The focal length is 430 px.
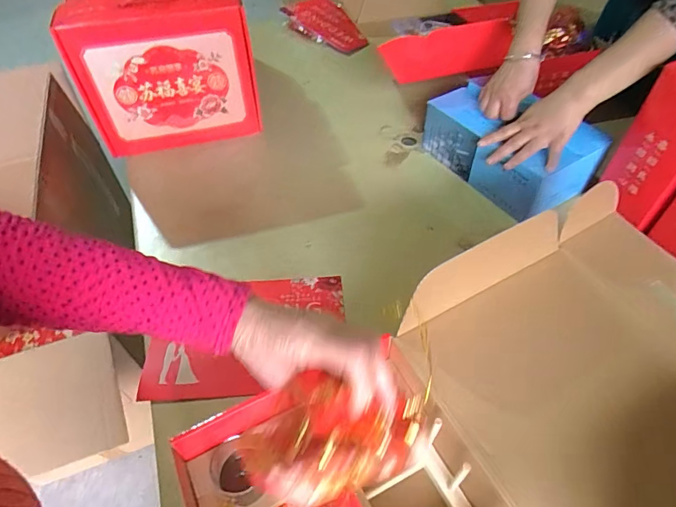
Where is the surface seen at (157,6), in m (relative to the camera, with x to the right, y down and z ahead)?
(-0.330, -0.452, 0.779)

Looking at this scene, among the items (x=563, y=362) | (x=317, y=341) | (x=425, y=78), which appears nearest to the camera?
(x=317, y=341)

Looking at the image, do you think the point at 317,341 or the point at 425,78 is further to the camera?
the point at 425,78

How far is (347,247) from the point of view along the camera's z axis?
781 millimetres

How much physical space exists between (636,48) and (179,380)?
0.843 meters

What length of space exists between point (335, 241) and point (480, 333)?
331 mm

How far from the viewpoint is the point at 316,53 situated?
47.55 inches

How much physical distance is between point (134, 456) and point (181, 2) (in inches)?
45.07

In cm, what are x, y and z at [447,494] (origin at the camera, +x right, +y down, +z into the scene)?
(12.7, 28.1, 49.8)

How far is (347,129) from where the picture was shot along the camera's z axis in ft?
3.346

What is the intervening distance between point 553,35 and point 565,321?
2.627 feet

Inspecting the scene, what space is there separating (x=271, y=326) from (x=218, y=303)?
0.049 metres

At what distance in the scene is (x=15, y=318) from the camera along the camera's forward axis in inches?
13.15

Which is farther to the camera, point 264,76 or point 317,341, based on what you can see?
point 264,76

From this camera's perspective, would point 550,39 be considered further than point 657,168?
Yes

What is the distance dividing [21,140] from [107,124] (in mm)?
252

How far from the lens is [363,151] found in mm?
960

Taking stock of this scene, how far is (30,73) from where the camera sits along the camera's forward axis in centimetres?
96.6

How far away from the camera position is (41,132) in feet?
3.138

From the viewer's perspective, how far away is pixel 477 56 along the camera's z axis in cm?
92.0

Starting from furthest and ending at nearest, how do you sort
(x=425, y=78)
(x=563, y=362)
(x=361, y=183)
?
(x=425, y=78), (x=361, y=183), (x=563, y=362)

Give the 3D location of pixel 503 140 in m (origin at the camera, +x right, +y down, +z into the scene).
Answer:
(0.294, -0.201, 0.757)

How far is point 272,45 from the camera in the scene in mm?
1270
